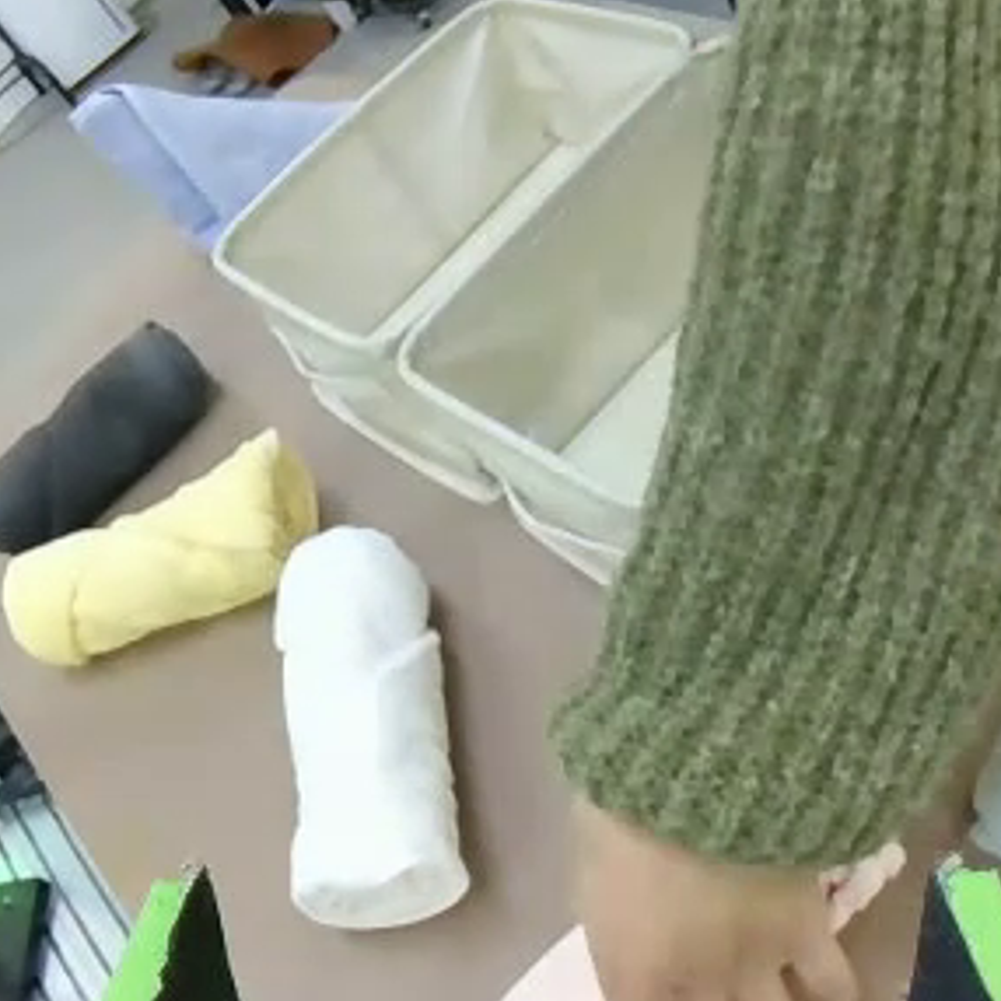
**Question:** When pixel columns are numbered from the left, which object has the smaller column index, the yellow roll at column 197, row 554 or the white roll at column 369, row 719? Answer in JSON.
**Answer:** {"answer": "the yellow roll"}

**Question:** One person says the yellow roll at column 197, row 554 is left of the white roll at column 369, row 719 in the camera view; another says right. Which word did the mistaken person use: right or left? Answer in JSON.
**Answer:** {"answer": "right"}

